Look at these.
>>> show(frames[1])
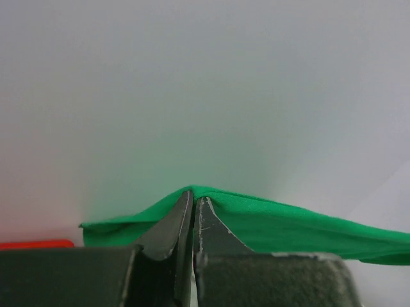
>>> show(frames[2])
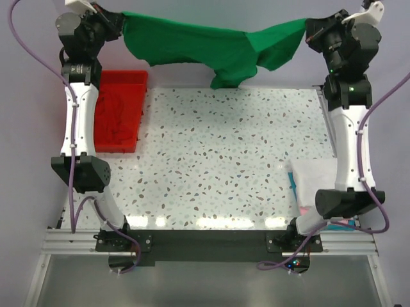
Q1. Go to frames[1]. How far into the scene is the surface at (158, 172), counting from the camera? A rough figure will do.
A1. 448 mm.

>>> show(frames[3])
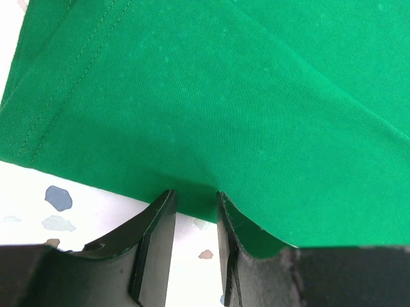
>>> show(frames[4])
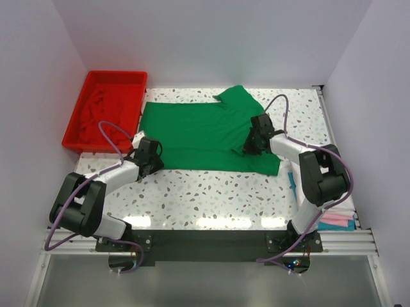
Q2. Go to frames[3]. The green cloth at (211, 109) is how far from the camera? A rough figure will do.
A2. 146 mm.

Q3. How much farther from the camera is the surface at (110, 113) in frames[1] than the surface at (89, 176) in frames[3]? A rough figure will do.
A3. 205 mm.

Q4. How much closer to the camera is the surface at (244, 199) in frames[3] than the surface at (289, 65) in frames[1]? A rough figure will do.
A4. 214 mm.

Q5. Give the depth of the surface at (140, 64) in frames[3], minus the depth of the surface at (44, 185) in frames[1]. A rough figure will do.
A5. -259 mm.

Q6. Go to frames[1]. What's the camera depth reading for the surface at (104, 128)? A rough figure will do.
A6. 354 mm.

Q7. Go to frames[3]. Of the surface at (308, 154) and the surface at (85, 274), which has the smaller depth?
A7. The surface at (85, 274).

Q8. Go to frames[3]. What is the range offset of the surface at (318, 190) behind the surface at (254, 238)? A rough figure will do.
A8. 101 mm.

